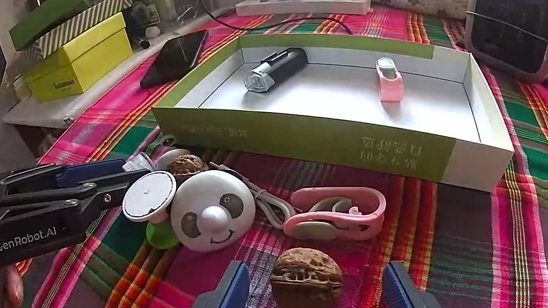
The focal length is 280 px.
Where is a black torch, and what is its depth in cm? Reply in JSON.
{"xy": [276, 69], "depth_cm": 23.5}
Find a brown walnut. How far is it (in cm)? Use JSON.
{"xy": [306, 287], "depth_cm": 10.8}
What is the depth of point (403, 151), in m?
0.150
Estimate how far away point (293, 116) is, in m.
0.156
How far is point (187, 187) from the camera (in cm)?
13.6
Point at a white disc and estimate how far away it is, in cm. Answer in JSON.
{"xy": [150, 196], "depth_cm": 12.9}
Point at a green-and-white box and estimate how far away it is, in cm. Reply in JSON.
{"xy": [306, 138], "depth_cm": 16.6}
